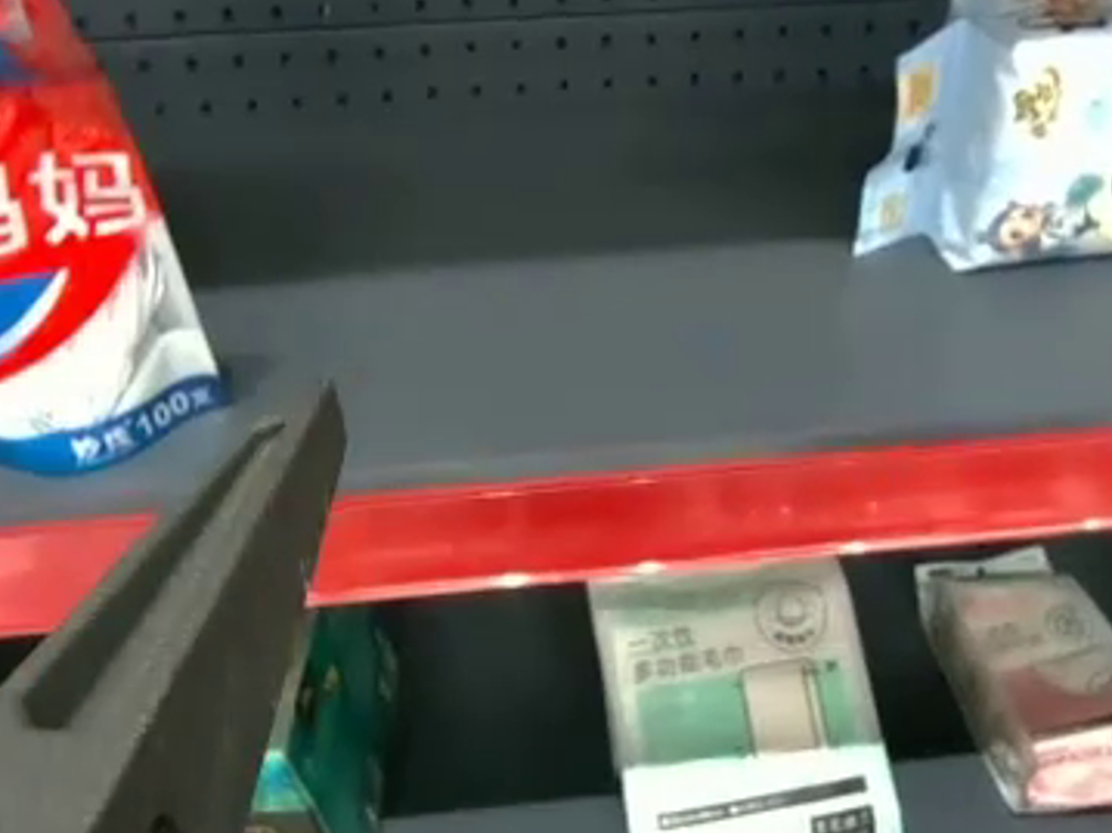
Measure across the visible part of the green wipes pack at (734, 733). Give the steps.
True size: about 17.2 cm
Edges: (618, 753), (875, 710)
Size in the image = sqrt((875 - 618)^2 + (753 - 710)^2) = 261 px
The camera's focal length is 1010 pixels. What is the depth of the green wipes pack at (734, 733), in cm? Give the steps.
Distance = focal length * true size / size in the image = 1010 * 17.2 / 261 = 66.6 cm
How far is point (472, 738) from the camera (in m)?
0.74
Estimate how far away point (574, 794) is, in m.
0.72
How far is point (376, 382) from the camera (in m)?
0.40
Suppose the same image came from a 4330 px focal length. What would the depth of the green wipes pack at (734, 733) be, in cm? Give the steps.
Distance = focal length * true size / size in the image = 4330 * 17.2 / 261 = 285.3 cm
